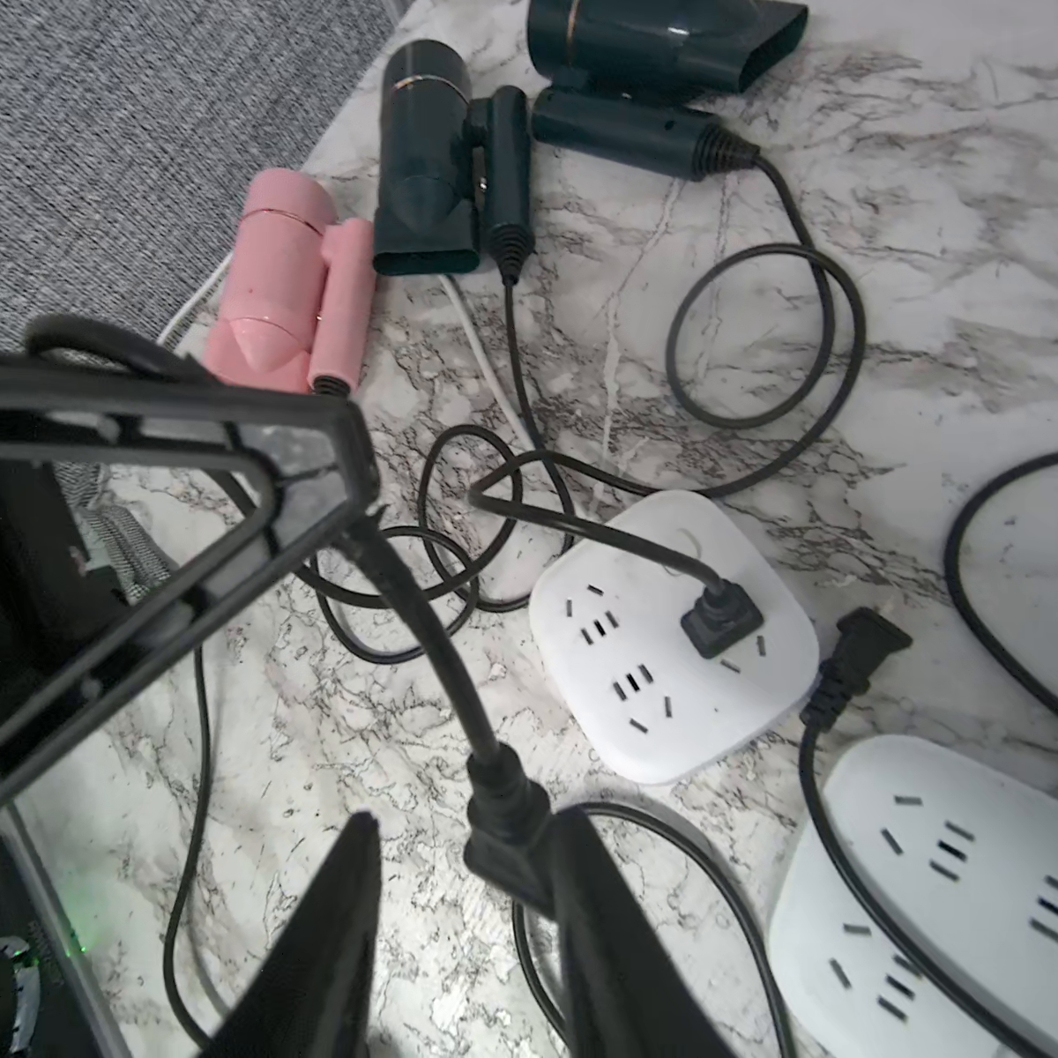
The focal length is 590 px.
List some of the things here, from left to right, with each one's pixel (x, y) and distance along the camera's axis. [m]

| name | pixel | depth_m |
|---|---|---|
| pink hair dryer | [294, 316] | 0.404 |
| dark green hair dryer | [454, 185] | 0.383 |
| white power strip | [607, 630] | 0.256 |
| dark green hair dryer | [622, 72] | 0.365 |

